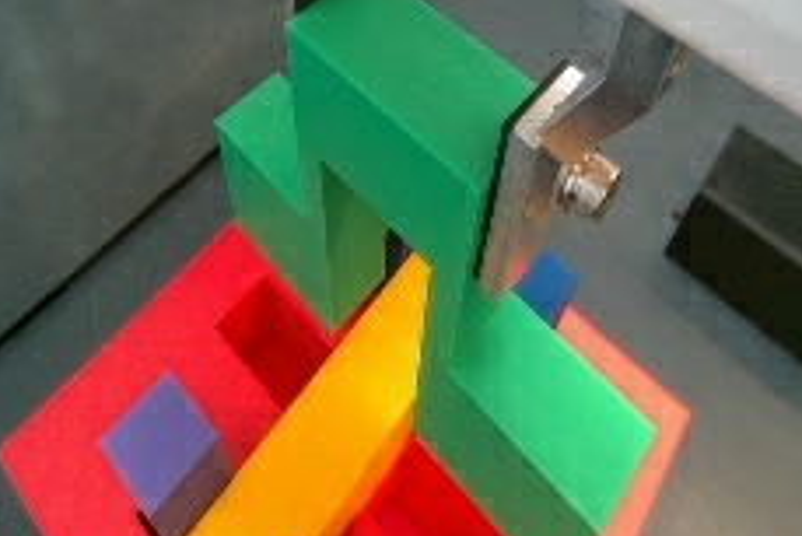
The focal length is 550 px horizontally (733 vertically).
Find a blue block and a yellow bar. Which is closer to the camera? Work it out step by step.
Blue block: pixel (166, 453), depth ≈ 19.0 cm
Yellow bar: pixel (316, 467), depth ≈ 21.6 cm
Depths: 19.0 < 21.6
Answer: blue block
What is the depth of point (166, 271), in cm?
35.6
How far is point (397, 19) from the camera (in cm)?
14.6
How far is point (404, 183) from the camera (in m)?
0.14
